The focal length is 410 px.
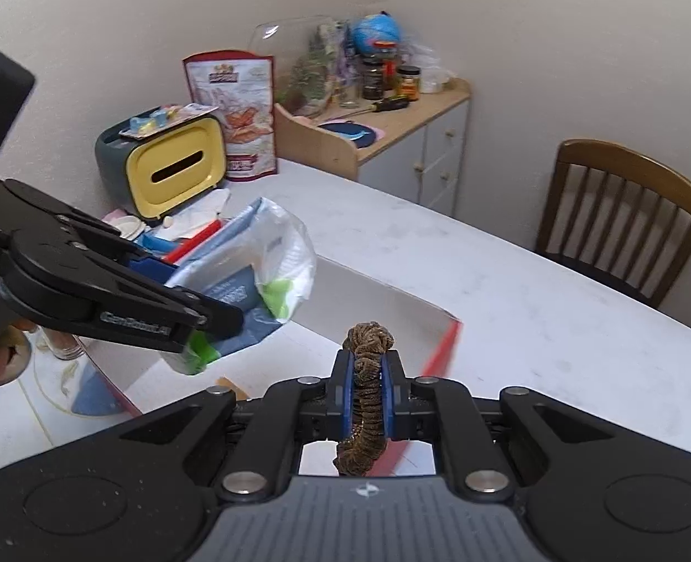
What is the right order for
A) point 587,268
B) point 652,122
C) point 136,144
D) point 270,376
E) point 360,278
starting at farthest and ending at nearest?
point 587,268 → point 652,122 → point 136,144 → point 270,376 → point 360,278

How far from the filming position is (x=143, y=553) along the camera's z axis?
39 millimetres

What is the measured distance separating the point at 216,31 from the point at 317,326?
0.65 meters

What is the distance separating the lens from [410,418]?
0.09m

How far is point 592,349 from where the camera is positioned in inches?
16.76

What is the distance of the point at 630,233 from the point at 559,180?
26.0 centimetres

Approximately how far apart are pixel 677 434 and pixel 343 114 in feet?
2.84

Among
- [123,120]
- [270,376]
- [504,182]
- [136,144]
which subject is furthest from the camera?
[504,182]

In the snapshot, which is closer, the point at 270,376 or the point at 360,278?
the point at 360,278

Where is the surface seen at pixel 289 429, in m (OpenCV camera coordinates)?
(-0.011, 0.028, 0.075)

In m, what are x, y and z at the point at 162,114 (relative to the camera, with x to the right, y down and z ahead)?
(-0.271, -0.238, 0.529)

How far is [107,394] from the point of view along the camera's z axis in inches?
15.12

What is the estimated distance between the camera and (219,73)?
0.59m

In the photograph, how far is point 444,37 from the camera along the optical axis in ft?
3.31

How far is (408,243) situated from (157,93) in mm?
541

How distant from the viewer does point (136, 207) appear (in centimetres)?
55.8

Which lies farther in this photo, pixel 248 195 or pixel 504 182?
pixel 504 182

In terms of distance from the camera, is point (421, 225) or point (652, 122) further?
point (652, 122)

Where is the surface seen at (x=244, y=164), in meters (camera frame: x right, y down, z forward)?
(-0.176, -0.200, 0.684)

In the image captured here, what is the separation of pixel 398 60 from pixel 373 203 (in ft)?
1.90

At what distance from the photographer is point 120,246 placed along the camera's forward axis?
0.672ft

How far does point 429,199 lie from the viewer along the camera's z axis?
42.96 inches

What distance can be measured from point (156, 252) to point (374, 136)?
47.3cm
